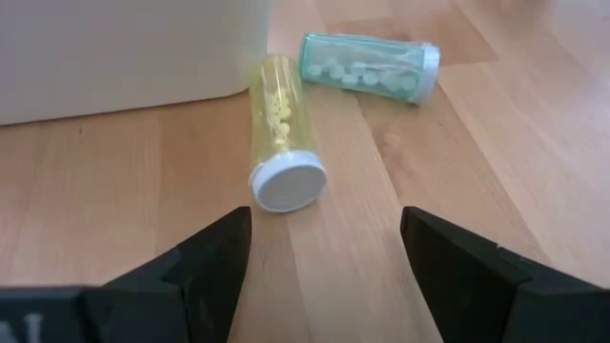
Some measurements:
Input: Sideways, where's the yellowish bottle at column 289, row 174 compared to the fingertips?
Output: Something like 0.016 m to the left.
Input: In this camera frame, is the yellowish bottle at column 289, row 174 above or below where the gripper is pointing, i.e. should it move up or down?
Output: Head up to aim at the yellowish bottle at column 289, row 174.
